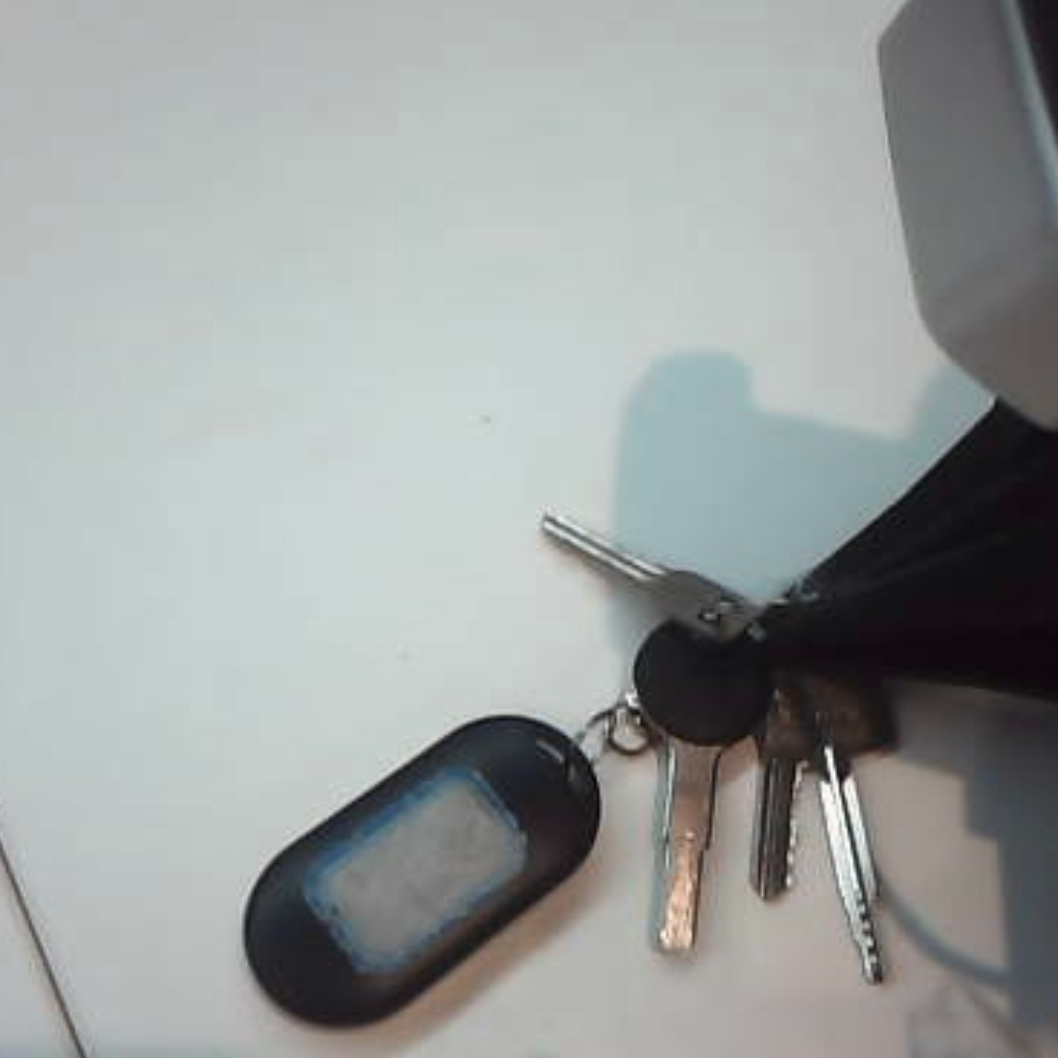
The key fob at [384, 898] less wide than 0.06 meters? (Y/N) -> Y
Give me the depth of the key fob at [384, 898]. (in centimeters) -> ~22.5 centimeters
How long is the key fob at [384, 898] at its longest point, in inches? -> ~2.7 inches
